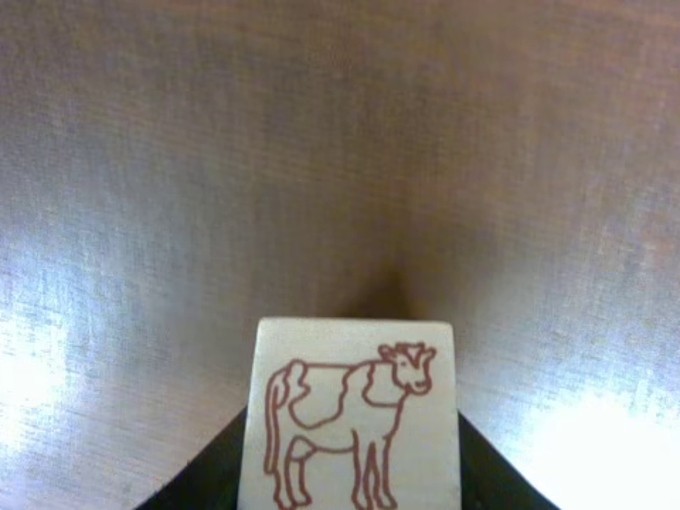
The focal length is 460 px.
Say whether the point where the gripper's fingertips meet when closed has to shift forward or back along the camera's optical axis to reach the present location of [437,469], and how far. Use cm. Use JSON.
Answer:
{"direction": "back", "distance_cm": 2.6}

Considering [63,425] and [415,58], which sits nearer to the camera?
[415,58]

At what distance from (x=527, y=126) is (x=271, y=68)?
5.0cm

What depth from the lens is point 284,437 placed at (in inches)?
2.82

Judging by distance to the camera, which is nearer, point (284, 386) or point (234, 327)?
point (284, 386)

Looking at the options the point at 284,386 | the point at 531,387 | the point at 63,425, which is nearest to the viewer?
the point at 284,386

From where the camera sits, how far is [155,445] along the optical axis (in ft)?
0.380

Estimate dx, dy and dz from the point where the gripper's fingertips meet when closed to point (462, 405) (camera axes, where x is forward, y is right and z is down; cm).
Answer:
(0.5, 2.5, -0.2)

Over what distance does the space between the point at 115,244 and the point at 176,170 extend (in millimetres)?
23

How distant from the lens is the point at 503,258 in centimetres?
9.1

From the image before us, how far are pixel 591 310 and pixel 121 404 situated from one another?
4.34 inches

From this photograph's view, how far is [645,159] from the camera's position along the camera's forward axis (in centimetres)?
8.2

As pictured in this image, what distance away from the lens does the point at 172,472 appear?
11.7 centimetres

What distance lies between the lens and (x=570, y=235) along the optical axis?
0.088 metres

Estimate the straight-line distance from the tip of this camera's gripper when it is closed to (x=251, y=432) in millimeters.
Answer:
28

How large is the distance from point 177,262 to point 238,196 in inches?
0.84

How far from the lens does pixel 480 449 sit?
0.230 feet

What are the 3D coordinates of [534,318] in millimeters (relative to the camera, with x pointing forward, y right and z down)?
(92, 40, 13)

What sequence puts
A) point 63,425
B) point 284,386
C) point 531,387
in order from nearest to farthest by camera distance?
point 284,386, point 531,387, point 63,425

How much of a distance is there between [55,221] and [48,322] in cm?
2.6

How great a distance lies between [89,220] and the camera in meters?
0.104

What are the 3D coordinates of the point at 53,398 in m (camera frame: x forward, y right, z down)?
(0.118, -0.073, 0.037)

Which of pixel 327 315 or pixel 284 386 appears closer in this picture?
pixel 284 386

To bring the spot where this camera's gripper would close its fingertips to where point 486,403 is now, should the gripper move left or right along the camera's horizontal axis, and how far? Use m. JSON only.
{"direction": "right", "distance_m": 0.030}

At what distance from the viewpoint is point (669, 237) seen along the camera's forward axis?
0.085m

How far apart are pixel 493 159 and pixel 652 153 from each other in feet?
0.092

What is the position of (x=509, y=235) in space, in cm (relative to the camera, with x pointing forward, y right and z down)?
(8.9, 3.3, -0.4)
